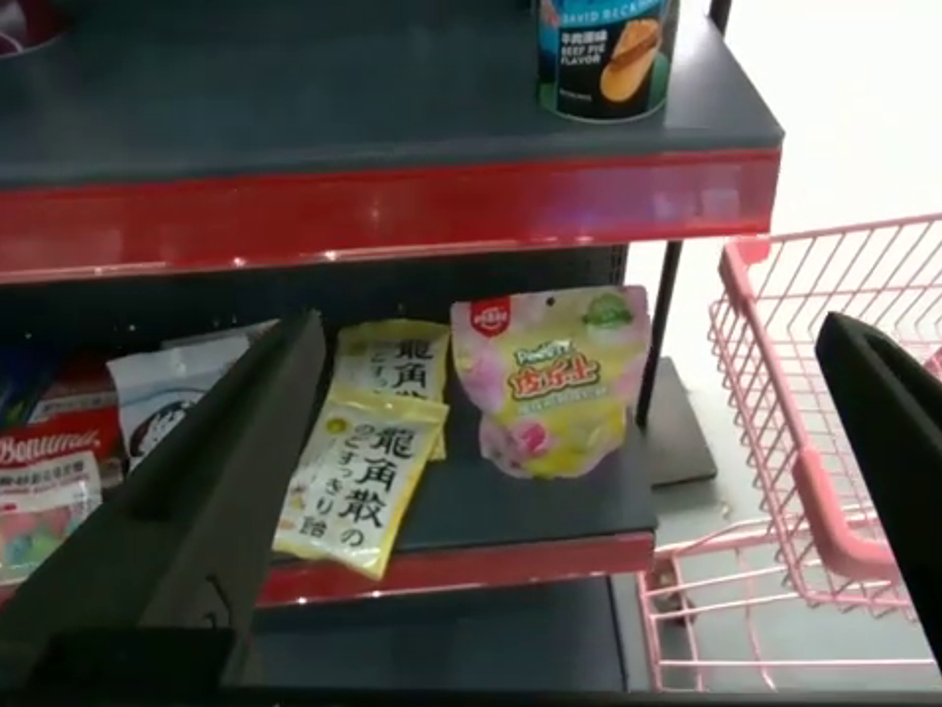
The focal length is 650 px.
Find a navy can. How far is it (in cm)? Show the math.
Location: (605, 38)
Edges: (538, 61), (671, 61)
Span in the image = 671 − 538 = 133 px
True span ≈ 6.1 cm
Distance = focal length × true span / span in the image = 650 × 6.1 / 133 = 29.8 cm
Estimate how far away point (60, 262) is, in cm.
29.1
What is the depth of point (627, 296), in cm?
58.5
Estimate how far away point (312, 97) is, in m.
0.329
